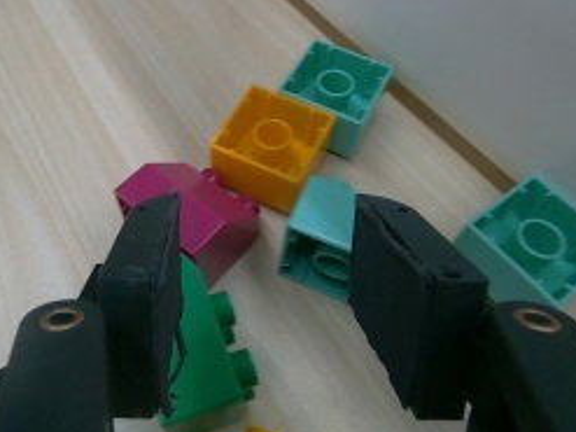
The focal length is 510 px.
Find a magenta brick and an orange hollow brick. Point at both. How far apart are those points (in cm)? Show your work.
Magenta brick: pixel (218, 213), depth ~ 14.2 cm
Orange hollow brick: pixel (274, 136), depth ~ 17.2 cm
Difference in the image plane ~ 3.1 cm
Depth difference = 17.2 - 14.2 = 3.0 cm
Straight-line distance = sqrt(difference in the image plane**2 + depth difference**2) = sqrt(3.1**2 + 3.0**2) = 4.3 cm
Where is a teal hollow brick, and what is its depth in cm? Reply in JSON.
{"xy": [542, 248], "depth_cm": 15.0}
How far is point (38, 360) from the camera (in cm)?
6.0
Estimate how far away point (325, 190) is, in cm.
14.3
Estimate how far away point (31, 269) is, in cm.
16.5
